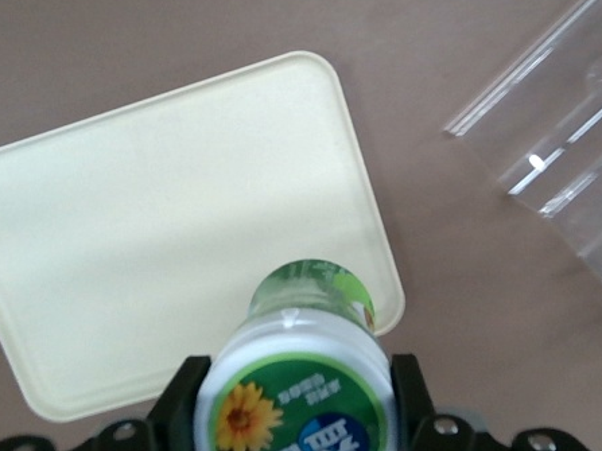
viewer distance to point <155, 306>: 507 millimetres
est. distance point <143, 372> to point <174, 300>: 81 millimetres
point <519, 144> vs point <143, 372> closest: Point <519, 144>
